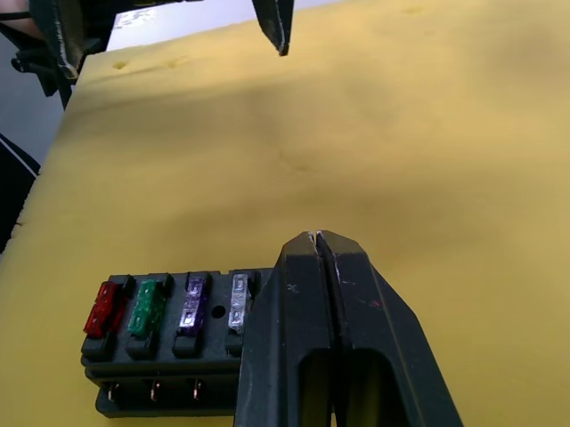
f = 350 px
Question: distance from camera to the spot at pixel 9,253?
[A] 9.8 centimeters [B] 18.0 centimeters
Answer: [B] 18.0 centimeters

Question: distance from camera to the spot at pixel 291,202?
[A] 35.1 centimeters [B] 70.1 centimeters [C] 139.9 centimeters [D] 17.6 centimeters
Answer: [D] 17.6 centimeters

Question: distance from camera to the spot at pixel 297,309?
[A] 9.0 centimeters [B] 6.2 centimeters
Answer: [B] 6.2 centimeters

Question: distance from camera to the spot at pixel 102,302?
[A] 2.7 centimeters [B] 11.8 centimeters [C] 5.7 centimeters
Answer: [B] 11.8 centimeters

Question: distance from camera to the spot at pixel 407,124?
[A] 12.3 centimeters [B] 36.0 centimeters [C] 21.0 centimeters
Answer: [C] 21.0 centimeters

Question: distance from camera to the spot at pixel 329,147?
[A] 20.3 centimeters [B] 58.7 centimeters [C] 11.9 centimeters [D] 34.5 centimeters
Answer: [A] 20.3 centimeters

